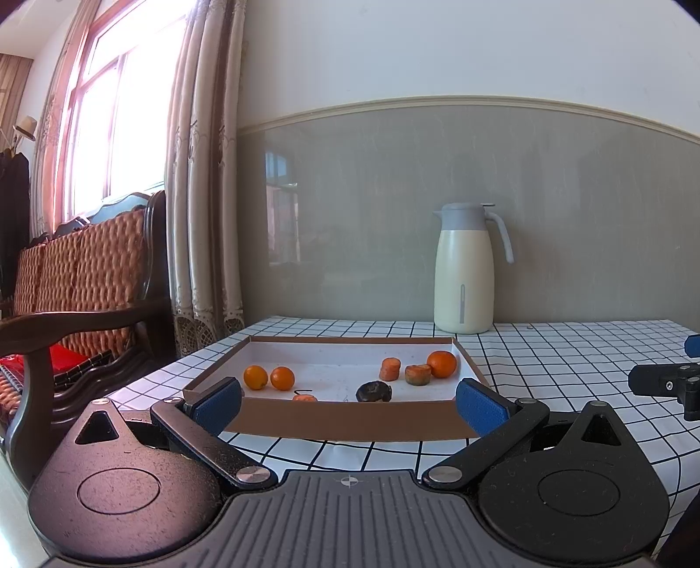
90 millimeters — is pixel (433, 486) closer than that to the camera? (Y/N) Y
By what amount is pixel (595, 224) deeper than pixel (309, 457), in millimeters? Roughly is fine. 353 millimeters
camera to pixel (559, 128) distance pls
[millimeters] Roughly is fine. 619 millimeters
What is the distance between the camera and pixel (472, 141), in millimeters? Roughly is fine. 692 millimeters
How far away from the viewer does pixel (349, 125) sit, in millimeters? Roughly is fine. 766 millimeters
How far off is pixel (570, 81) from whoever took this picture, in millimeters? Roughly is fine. 579 millimeters
